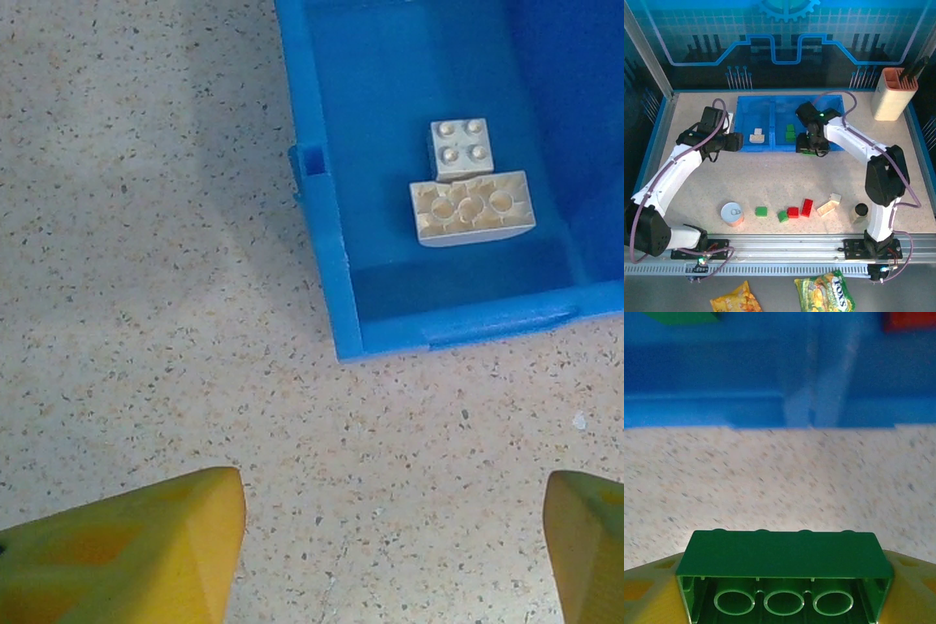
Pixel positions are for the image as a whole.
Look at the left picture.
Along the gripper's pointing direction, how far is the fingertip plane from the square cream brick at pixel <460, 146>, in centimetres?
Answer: Around 22.6 centimetres to go.
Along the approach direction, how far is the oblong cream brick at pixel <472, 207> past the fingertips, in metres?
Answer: I'd say 0.202 metres.
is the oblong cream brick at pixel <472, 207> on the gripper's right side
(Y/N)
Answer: Y
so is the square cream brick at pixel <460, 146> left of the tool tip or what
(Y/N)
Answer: N
